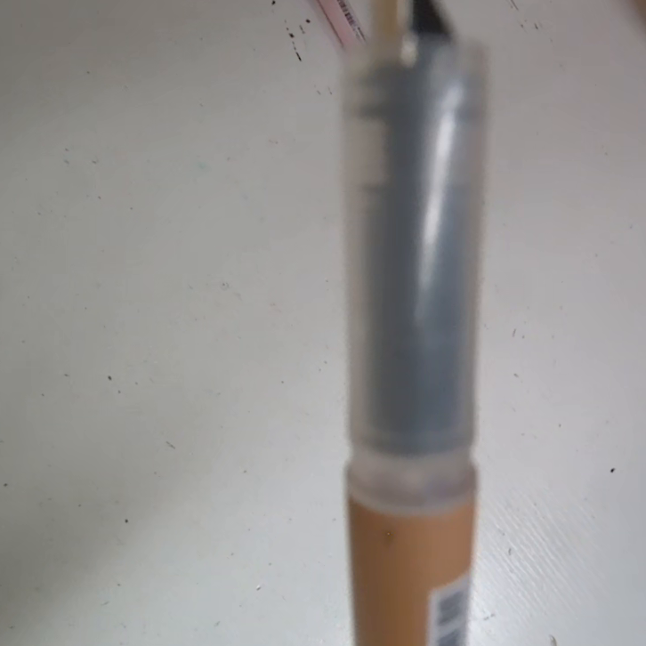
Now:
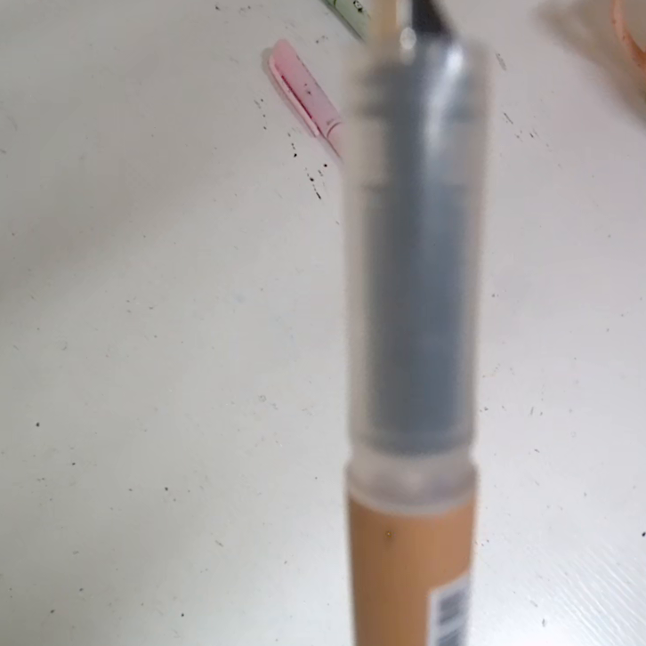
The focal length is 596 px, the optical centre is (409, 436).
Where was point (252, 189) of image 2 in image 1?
[221, 37]
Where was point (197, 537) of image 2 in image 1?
[145, 436]
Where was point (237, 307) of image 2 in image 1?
[199, 176]
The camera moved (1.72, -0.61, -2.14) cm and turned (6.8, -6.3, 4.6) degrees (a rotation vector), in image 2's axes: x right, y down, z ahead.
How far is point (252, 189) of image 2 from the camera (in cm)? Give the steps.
In image 1: (221, 37)
Lens distortion: small, but non-square pixels can throw off triangulation
Depth ≈ 30.6 cm
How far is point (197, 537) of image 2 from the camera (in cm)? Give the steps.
In image 1: (145, 436)
Lens distortion: small
Corrected for the turn = (145, 436) rotated by (-6.8, 6.3, -4.6) degrees = (222, 524)
Disparity in x = 222 − 197 = 25 px
Pixels from centre = 222 − 409 = -187 px
Depth = (focal length × move right − pixels from centre × move ahead) / disparity = (596 × 1.72 − (-187) × (-2.14)) / 25 = (1025.12 − 400.18) / 25 = 624.94 / 25 = 25.0 cm
